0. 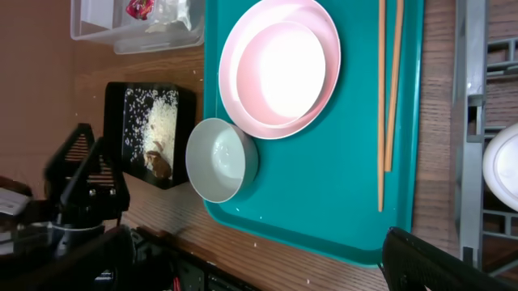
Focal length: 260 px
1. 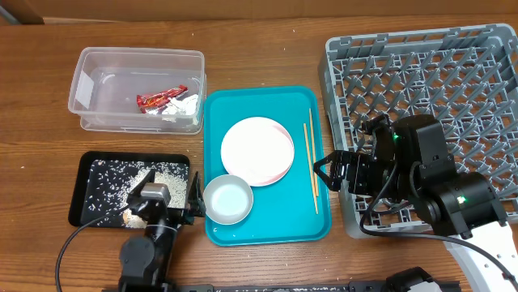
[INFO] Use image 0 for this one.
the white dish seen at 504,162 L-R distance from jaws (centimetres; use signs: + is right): 14.2
